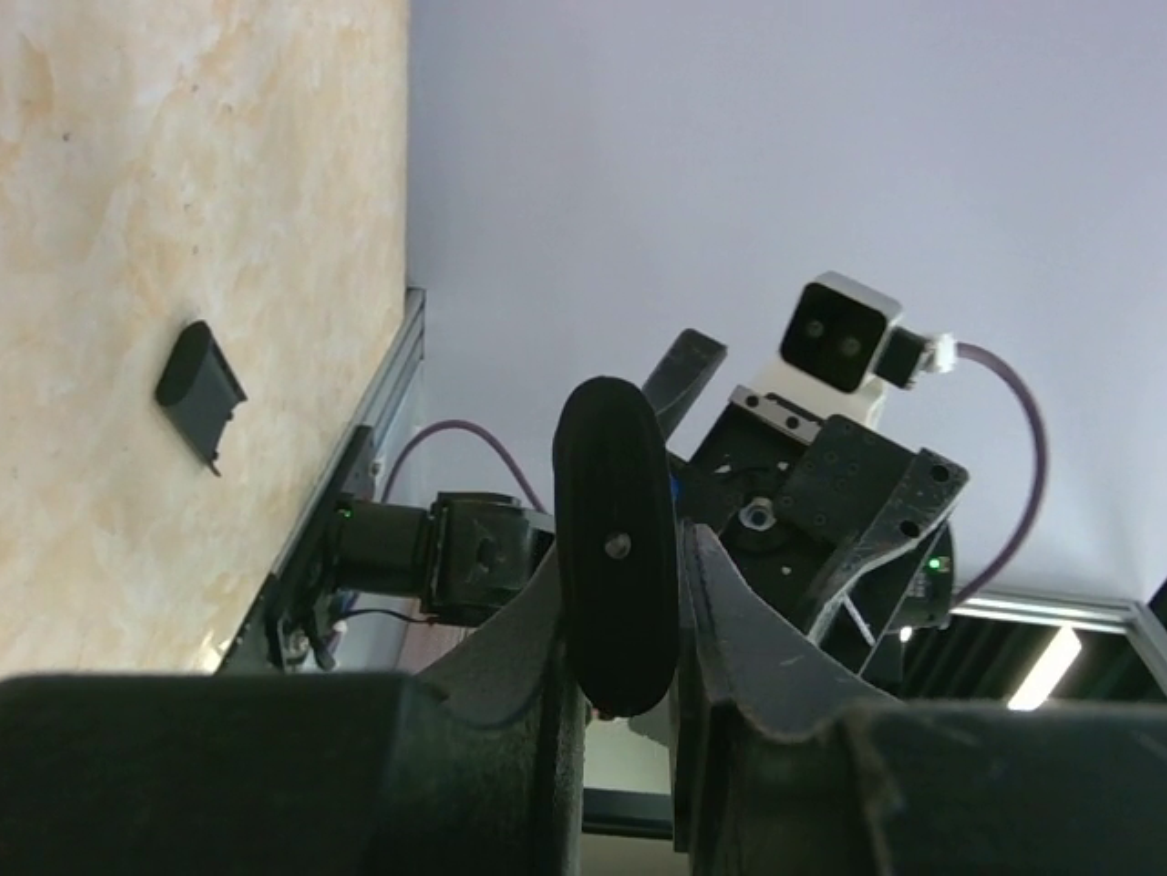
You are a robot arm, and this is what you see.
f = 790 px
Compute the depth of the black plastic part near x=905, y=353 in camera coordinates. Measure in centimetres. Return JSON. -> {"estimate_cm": 34.0}
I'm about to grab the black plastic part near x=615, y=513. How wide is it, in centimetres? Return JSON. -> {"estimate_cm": 1.4}
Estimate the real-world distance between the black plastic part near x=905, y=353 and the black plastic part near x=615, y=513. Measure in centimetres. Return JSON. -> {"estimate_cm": 27.6}
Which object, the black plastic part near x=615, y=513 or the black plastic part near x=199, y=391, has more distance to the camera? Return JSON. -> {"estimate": "black plastic part near x=199, y=391"}
